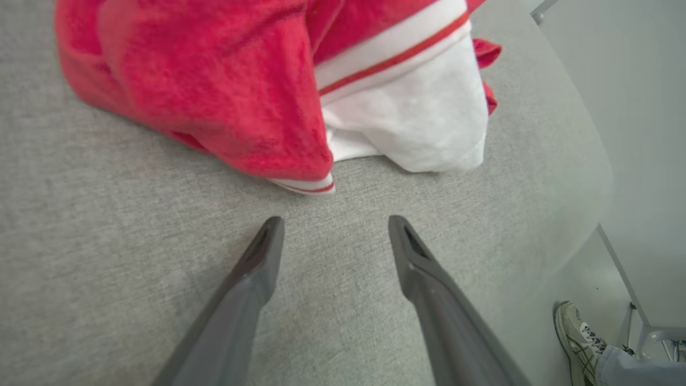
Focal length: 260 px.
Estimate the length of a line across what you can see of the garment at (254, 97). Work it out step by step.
Actual size ≈ 15.9 cm
Endpoints: (80, 97), (486, 97)
Apparent size = 486 − 80 = 406 px
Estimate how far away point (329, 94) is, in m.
0.103
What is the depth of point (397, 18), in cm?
8.2
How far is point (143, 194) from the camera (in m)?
0.093
